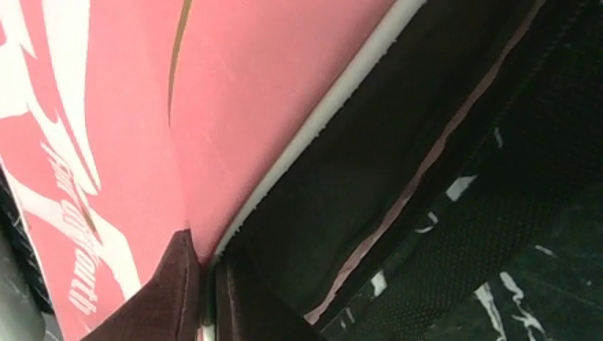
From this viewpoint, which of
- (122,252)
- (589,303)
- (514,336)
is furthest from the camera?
(122,252)

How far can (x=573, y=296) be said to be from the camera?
0.506 feet

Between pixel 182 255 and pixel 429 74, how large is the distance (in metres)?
0.07

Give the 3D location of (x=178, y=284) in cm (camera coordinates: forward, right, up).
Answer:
(10.3, -2.2, -2.0)

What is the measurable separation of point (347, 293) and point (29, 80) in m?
0.13

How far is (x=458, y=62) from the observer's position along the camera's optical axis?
0.416 feet

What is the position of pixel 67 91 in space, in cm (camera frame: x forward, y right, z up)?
(18.5, -7.7, 2.6)

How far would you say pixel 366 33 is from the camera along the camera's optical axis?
0.355 feet

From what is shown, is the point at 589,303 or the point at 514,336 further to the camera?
the point at 514,336

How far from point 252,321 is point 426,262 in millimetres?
98

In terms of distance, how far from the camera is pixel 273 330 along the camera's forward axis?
85 millimetres

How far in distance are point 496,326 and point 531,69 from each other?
0.09 meters

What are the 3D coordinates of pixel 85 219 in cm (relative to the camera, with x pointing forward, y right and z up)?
(23.2, -8.8, -2.0)

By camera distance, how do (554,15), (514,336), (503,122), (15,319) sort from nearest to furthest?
(554,15), (503,122), (514,336), (15,319)

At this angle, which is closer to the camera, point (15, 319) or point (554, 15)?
point (554, 15)

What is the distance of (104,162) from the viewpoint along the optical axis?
193 mm

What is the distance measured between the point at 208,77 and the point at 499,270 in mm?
91

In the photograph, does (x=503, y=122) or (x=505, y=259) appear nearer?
(x=503, y=122)

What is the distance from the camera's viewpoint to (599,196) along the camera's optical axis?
0.431 feet

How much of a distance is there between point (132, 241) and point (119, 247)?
14mm

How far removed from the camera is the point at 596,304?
0.15m

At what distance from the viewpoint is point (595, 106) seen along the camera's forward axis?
11.9cm

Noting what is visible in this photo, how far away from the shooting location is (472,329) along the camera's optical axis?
0.19 meters
